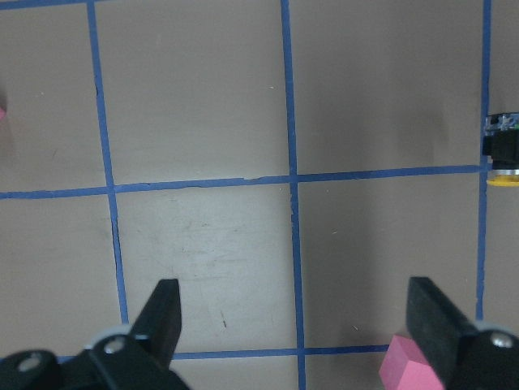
Along the approach axis only, how far from the fingertips to the pink cube seen at (x=406, y=370)?
Options: 25.2 centimetres | 14.2 centimetres
=> 25.2 centimetres
what correction lines the end effector up with the pink cube seen at (x=406, y=370)? horizontal and vertical
Options: left by 14.9 centimetres; up by 22.6 centimetres | left by 14.9 centimetres; down by 22.6 centimetres | right by 14.9 centimetres; up by 22.6 centimetres | right by 14.9 centimetres; down by 22.6 centimetres
=> right by 14.9 centimetres; down by 22.6 centimetres
